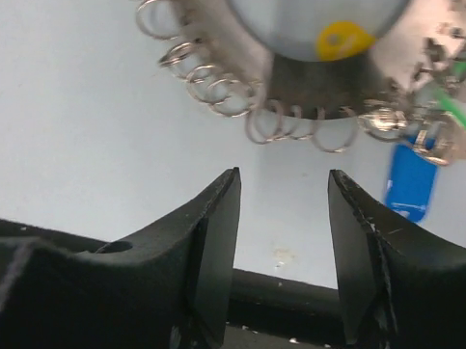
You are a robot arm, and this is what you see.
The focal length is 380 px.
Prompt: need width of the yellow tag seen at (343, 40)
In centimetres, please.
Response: 1.6 cm.

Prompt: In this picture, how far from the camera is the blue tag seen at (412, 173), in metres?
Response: 0.185 m.

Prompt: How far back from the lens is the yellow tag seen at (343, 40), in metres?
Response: 0.170 m.

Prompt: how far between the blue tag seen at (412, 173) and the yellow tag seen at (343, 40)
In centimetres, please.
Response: 7.3 cm.

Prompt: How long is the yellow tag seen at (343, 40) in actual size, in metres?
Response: 0.023 m.

